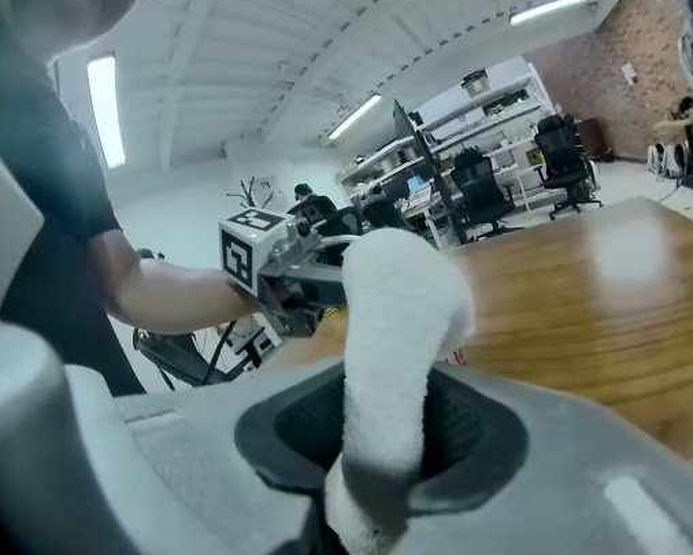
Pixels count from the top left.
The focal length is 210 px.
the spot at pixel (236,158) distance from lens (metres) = 2.6
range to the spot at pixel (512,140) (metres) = 1.9
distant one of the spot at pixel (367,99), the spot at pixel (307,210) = spot at pixel (367,99)
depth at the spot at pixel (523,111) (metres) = 1.6
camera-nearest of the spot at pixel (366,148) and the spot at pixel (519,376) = spot at pixel (519,376)
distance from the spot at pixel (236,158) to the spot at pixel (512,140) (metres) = 4.0
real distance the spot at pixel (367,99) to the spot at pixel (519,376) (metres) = 3.4
